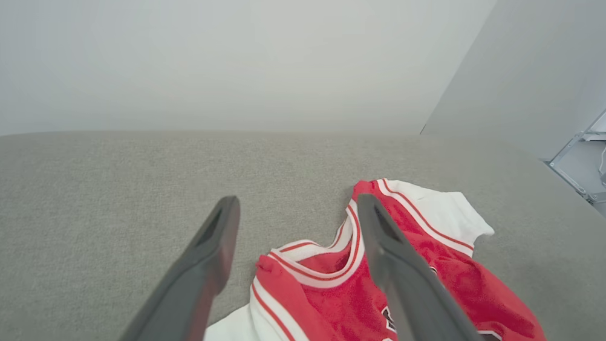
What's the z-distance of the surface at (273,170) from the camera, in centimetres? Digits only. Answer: 41.6
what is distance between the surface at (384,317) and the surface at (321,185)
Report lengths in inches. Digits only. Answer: 7.4
